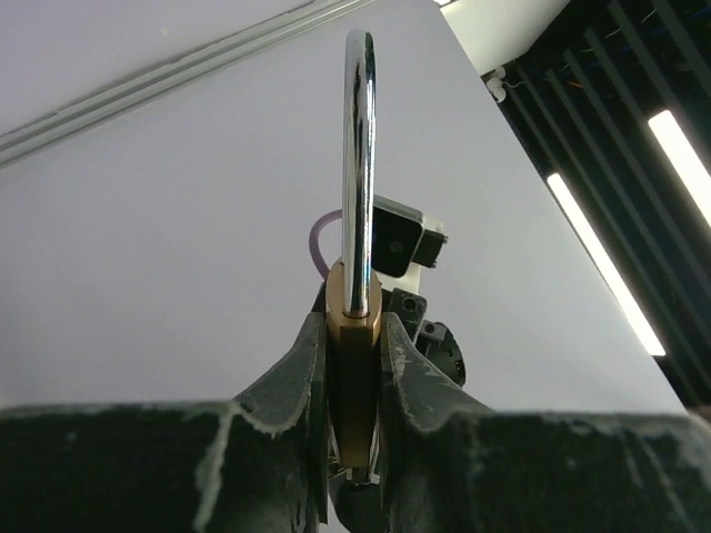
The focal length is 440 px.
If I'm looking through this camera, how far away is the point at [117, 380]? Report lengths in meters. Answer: 0.66 meters
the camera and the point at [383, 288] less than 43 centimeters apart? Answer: yes
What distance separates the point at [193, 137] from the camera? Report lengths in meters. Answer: 0.73 meters
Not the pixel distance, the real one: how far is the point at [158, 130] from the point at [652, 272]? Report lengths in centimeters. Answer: 232 centimeters
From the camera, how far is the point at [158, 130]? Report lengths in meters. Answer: 0.72 meters
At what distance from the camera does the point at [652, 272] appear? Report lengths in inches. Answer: 85 inches
